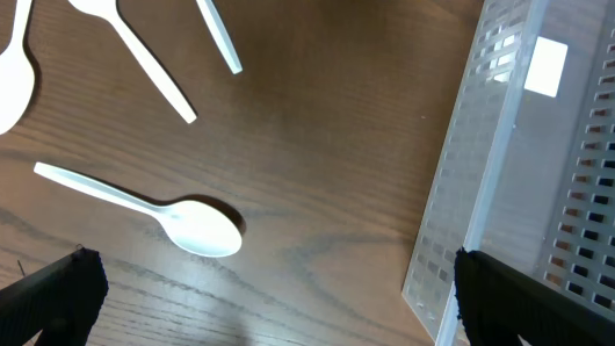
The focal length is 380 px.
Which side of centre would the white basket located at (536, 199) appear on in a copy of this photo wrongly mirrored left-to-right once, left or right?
Left
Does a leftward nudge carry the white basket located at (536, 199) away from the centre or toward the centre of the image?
Toward the centre
